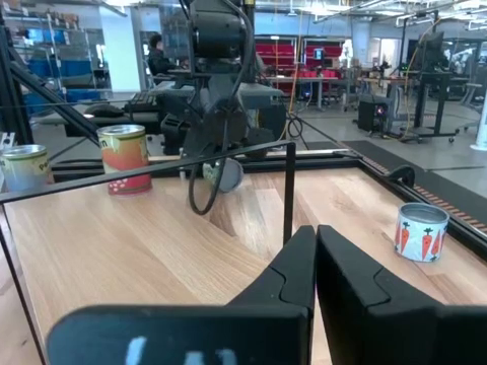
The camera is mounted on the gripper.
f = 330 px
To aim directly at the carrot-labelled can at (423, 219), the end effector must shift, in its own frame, down.
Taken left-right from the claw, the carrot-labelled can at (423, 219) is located 17.3 centimetres right.
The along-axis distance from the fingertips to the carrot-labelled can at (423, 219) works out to 30.1 centimetres.
